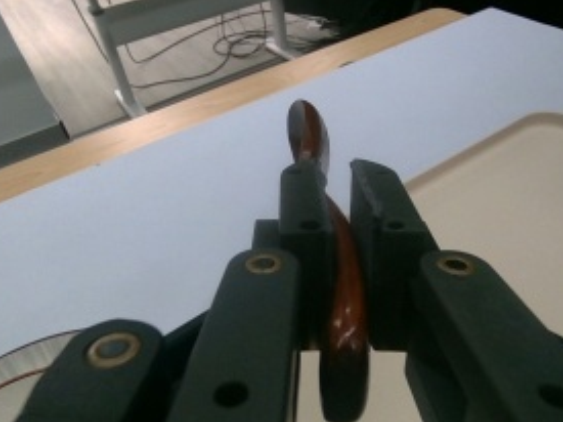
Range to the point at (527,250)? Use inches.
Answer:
Maybe 12.2 in.
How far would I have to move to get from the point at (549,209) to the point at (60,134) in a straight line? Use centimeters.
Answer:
~177.9 cm
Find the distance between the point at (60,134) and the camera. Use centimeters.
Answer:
I'd say 174.0 cm.
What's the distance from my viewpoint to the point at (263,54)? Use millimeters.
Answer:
Looks like 2222 mm.
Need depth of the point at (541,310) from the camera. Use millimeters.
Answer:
Around 275 mm.
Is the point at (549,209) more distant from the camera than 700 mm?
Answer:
No
